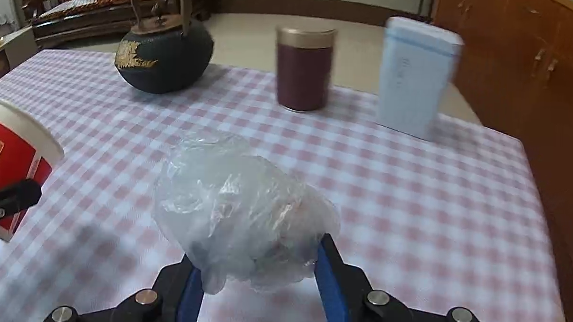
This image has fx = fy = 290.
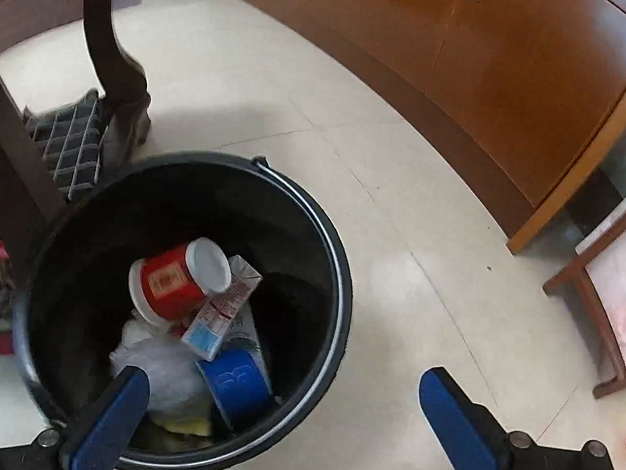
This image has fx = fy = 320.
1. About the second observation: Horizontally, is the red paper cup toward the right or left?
left
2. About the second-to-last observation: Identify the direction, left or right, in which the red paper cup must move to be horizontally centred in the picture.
right
